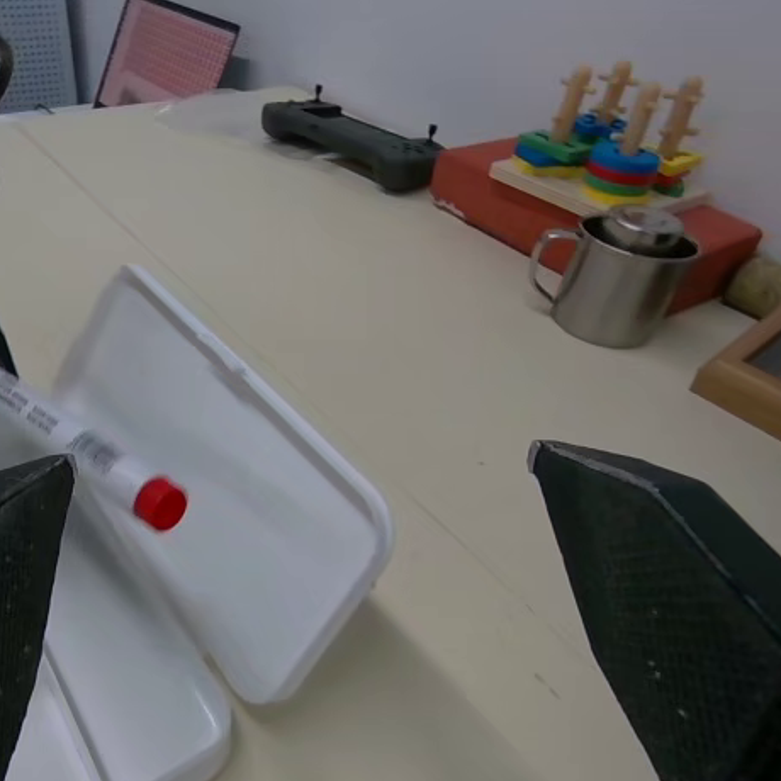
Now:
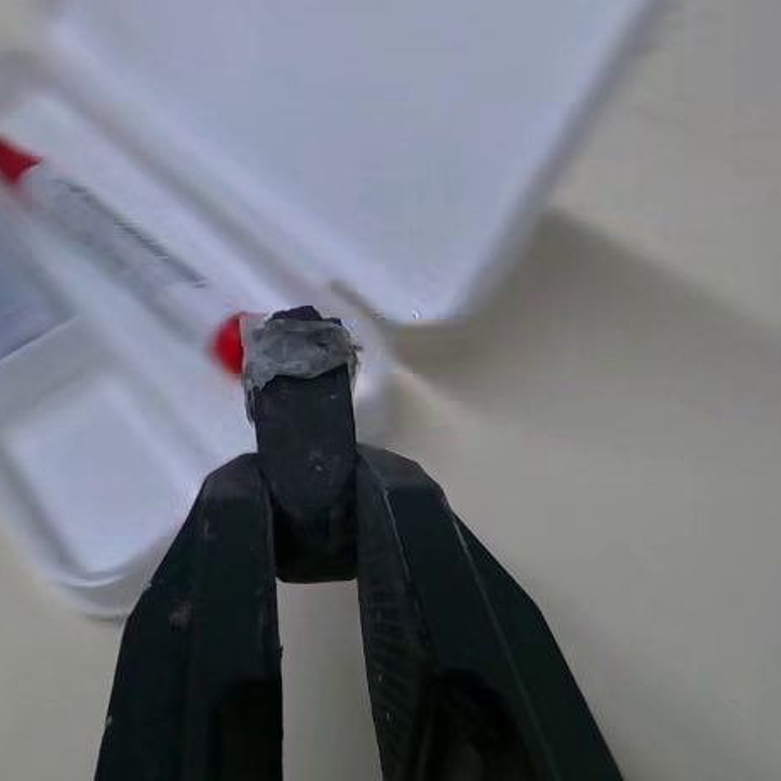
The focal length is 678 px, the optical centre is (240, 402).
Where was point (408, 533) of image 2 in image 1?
on the gripper
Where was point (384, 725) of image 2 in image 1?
on the gripper
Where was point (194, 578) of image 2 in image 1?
on the gripper
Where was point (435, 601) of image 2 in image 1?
on the gripper
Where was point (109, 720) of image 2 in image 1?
on the gripper
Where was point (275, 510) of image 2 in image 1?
on the gripper
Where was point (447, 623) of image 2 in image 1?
on the gripper
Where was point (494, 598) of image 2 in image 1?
on the gripper
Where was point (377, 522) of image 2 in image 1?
on the gripper
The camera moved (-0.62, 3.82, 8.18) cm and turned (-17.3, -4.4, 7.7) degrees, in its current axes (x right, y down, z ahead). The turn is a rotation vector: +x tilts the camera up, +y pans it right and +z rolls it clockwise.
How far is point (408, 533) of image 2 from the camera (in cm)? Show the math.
Same point in image 1: it moves with the camera, so can't triangulate
Depth by eye ~ 7.2 cm
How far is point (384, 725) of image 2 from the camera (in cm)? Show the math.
Same point in image 1: it moves with the camera, so can't triangulate
Depth by eye ~ 7.3 cm
